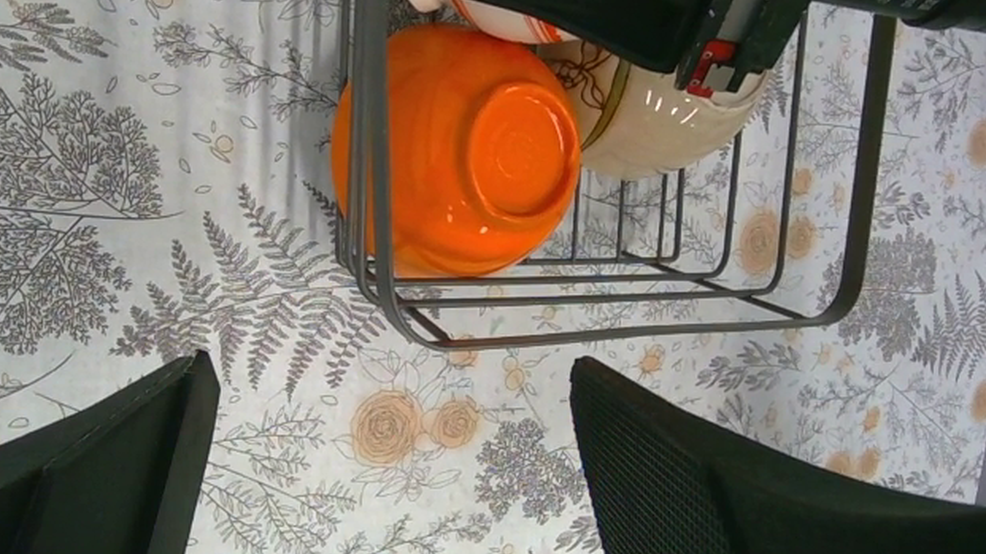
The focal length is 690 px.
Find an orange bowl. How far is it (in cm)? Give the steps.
Location: (481, 118)
Opposite edges: (481, 34), (486, 274)
Apparent size = √((486 - 481)² + (274 - 34)²) = 240 px
Real size ≈ 9.7 cm
Distance = focal length · real size / apparent size = 690 · 9.7 / 240 = 27.9 cm
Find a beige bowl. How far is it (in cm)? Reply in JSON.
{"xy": [650, 127], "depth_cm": 30.6}
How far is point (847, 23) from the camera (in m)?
0.469
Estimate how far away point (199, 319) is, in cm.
30.0
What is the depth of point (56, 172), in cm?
26.7
